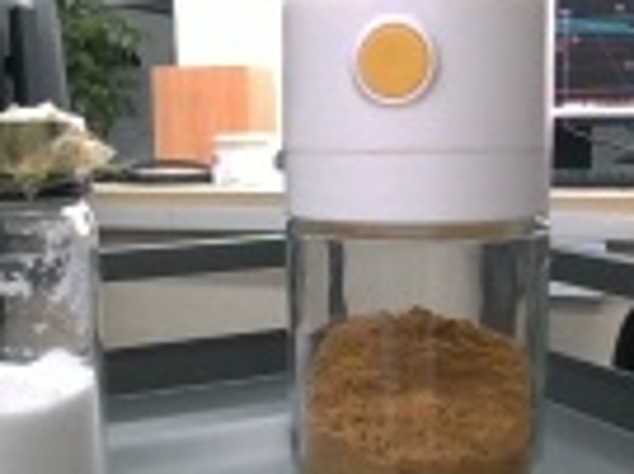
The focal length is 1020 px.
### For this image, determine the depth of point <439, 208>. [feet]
0.7

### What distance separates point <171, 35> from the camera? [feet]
13.6

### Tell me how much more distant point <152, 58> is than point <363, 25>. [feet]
13.4

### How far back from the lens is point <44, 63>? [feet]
7.7

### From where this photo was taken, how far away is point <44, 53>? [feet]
7.7

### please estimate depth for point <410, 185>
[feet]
0.7

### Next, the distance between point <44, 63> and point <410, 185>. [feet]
7.4

